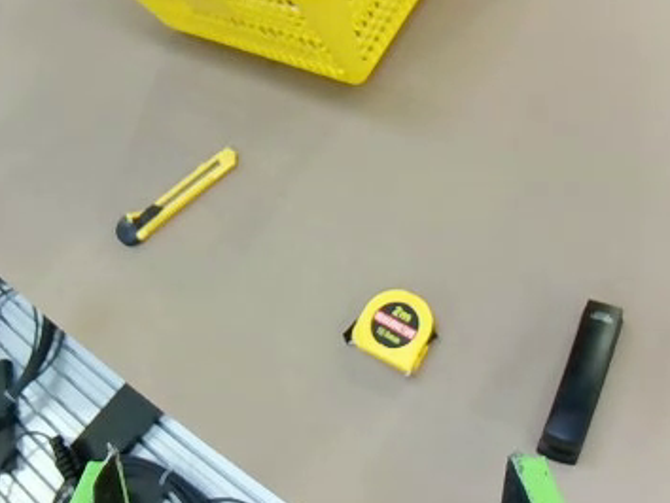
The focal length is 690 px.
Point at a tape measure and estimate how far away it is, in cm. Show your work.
Pixel: (396, 328)
Endpoints: (378, 359), (413, 294)
Apparent size = √((413 - 378)² + (359 - 294)²) = 74 px
Real size ≈ 5.8 cm
Depth = focal length × real size / apparent size = 690 × 5.8 / 74 = 54.1 cm
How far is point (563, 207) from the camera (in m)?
0.549
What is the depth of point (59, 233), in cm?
72.0
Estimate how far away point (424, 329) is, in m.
0.525
